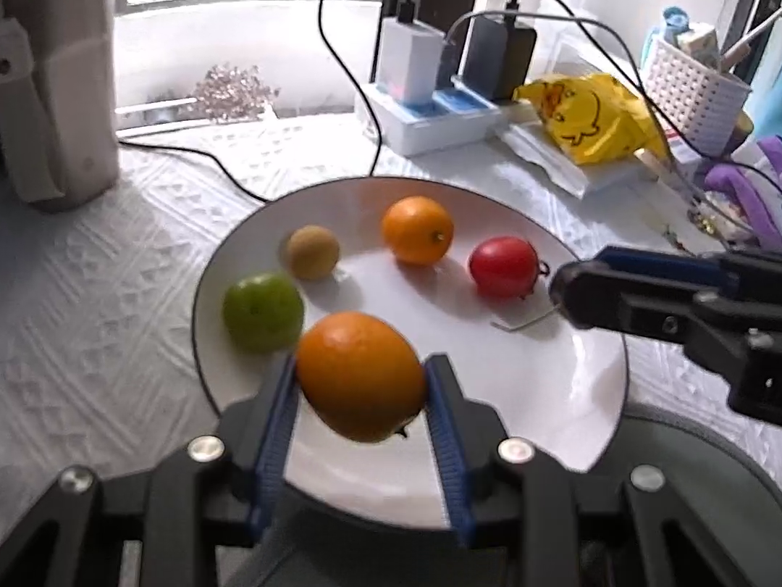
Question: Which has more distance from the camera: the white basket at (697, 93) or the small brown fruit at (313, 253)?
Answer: the white basket

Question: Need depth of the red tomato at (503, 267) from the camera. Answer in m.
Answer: 0.195 m

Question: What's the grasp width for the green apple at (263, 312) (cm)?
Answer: 3.2 cm

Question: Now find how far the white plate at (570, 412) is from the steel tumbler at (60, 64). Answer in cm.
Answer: 28.1 cm

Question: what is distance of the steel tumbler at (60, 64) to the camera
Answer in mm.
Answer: 169 mm

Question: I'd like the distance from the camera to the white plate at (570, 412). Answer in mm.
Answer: 155 mm

